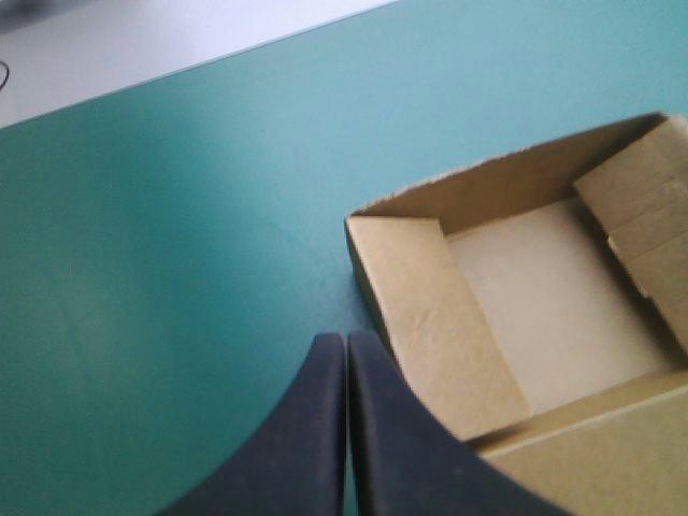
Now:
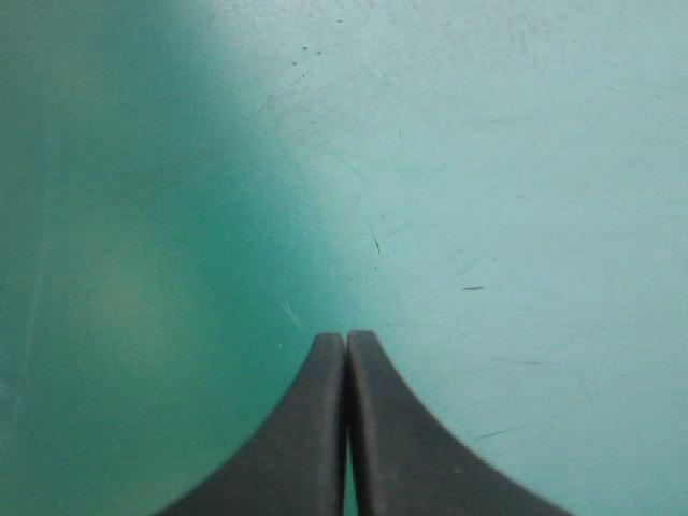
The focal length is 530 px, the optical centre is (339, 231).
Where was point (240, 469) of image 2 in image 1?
on the gripper
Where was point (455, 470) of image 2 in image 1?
on the gripper
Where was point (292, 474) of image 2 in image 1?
on the gripper
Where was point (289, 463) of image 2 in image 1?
on the gripper
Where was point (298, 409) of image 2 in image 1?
on the gripper
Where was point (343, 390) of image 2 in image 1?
on the gripper
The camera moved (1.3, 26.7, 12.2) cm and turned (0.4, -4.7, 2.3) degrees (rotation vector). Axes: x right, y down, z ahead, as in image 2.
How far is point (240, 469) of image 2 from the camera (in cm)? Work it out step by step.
In image 1: it moves with the camera, so can't triangulate
Depth by eye: about 6.8 cm
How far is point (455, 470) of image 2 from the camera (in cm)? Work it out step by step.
In image 1: it moves with the camera, so can't triangulate
Depth by eye: about 6.7 cm
